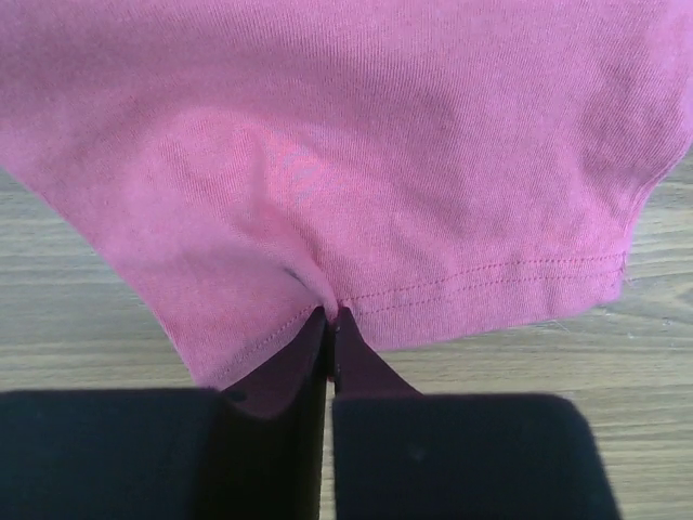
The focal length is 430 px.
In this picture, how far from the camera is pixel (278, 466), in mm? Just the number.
61
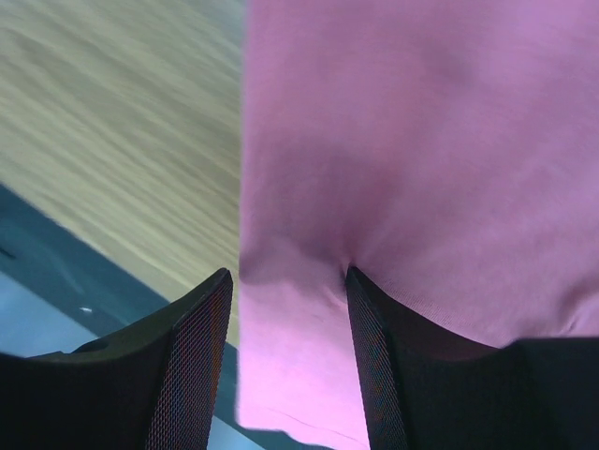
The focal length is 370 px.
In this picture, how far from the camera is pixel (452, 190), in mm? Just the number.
114
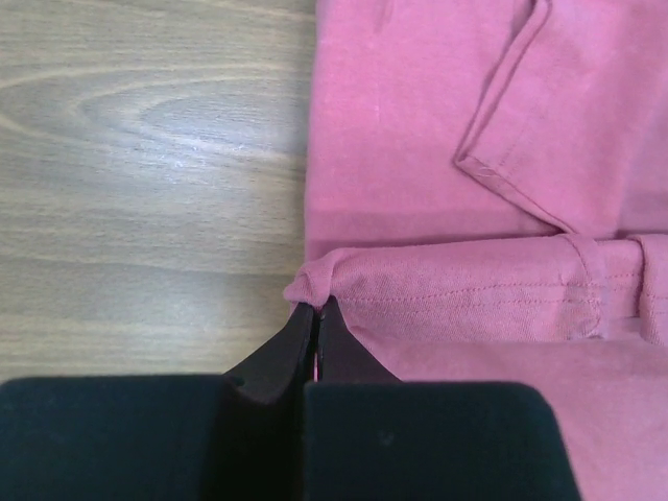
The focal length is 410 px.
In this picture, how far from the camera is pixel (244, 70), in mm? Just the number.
171
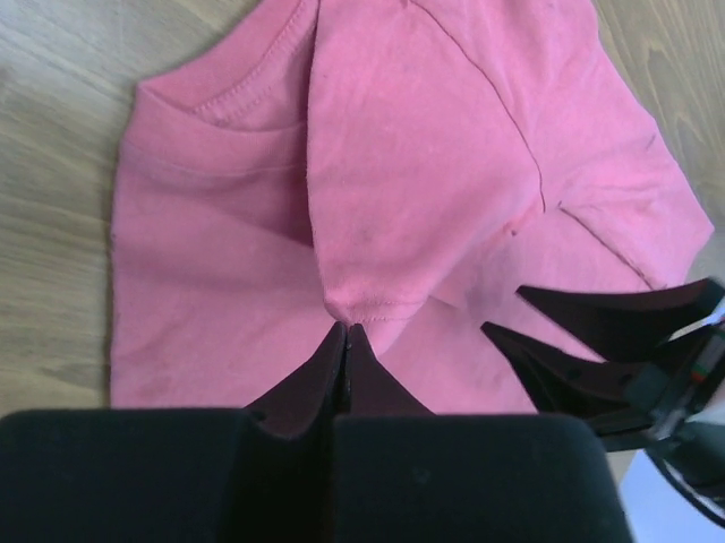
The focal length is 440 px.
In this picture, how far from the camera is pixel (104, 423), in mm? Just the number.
33
